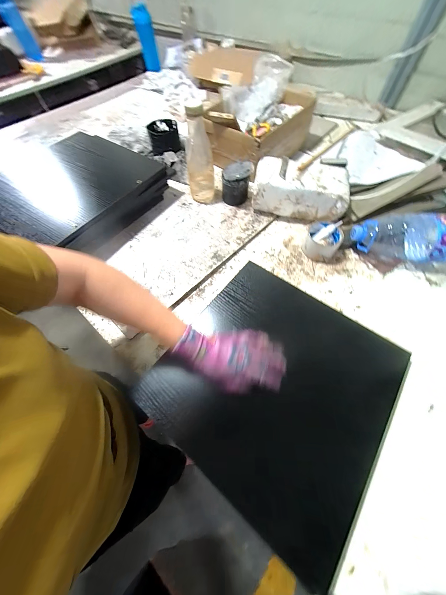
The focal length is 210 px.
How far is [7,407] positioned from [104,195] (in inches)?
19.99

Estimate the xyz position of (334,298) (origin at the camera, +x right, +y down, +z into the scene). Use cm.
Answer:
(25.9, 0.3, 48.8)

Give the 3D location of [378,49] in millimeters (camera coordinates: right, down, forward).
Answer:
(606, -969, 820)

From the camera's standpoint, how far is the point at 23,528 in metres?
0.156

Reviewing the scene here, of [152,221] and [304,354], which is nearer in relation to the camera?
[304,354]

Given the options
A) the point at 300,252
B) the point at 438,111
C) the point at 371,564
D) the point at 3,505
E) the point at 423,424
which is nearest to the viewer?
the point at 3,505

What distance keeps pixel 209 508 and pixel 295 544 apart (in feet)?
2.938

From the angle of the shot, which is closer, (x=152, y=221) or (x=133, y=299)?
(x=133, y=299)

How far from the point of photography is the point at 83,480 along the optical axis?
21.0 cm

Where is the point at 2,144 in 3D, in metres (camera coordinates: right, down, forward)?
(-1.033, -0.719, 0.984)

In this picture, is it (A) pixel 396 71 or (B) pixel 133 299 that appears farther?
(A) pixel 396 71

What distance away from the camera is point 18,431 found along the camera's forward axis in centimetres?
16.7

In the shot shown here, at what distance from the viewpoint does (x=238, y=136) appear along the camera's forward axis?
0.616 metres

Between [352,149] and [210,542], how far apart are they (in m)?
1.631

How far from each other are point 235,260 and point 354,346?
0.333m

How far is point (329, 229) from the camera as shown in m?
0.525

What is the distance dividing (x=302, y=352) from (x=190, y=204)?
0.532 meters

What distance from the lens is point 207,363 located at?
1.143ft

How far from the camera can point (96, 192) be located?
529mm

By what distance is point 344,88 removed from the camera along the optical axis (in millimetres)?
974

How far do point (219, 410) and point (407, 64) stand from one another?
131.4cm

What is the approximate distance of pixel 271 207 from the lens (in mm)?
592

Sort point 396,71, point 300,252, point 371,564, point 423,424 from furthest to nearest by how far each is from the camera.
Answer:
point 396,71
point 300,252
point 423,424
point 371,564
